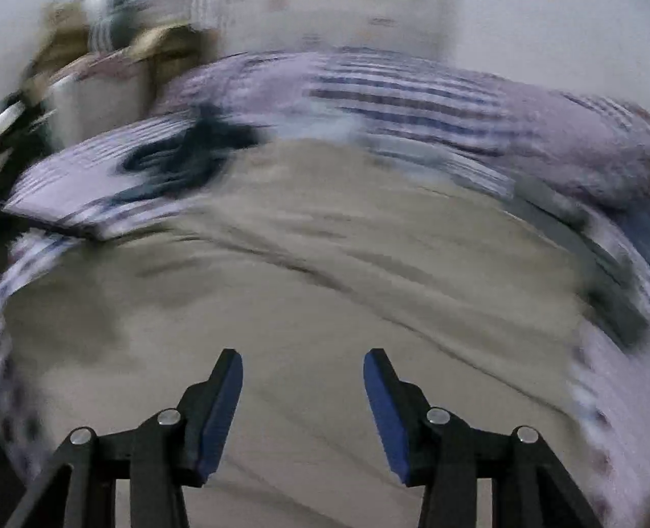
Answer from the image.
(1) I'm trying to tell which is farther from the camera, the spot at (384,109) or the spot at (232,37).
Solution: The spot at (232,37)
(2) The spot at (137,112): how much farther than the spot at (323,476)? Round it. Say it as you would aloud.
Solution: One hundred three centimetres
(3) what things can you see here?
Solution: there's a big beige cloth, striped and checked purple-and-white bedding, a dark crumpled cloth, some greyish fabric, a few blurry items at the back left, and two black gripper fingers with blue pads.
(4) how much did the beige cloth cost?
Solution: i can't tell the price of the beige cloth from a photo.
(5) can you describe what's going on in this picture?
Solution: it's a blurry view from above a robot gripper, with a beige cloth spread over striped and checked bedding and some darker fabric lying around it.
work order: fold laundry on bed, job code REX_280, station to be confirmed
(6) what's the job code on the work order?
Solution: REX_280
(7) Need the closer of the dark teal garment @ (188,156) and the beige garment @ (310,268) to the camera.
Solution: The beige garment
